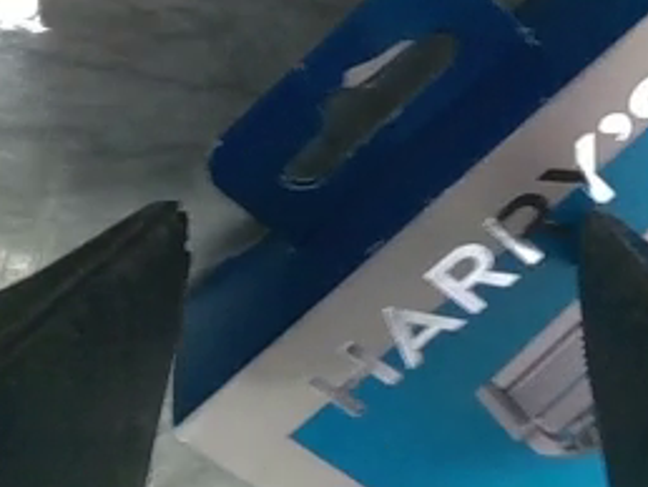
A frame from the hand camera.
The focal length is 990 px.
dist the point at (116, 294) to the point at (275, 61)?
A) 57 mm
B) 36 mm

A

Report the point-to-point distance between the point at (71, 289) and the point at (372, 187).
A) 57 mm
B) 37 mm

A

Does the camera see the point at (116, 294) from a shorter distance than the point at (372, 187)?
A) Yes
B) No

A

